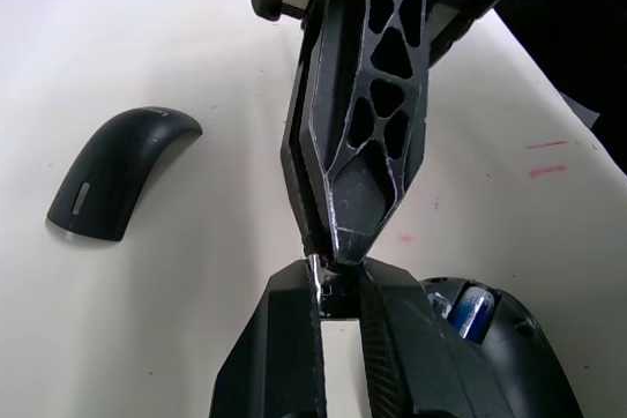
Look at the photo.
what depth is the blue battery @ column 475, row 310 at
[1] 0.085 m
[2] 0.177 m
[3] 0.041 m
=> 2
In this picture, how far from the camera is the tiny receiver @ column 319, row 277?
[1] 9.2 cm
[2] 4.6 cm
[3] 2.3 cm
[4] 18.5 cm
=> 1
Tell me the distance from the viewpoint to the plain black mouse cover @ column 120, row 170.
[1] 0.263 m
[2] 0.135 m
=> 1
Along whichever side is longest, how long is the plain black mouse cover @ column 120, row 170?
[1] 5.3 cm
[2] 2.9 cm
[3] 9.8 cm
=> 3
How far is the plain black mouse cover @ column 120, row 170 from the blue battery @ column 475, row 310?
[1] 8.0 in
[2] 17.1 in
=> 1
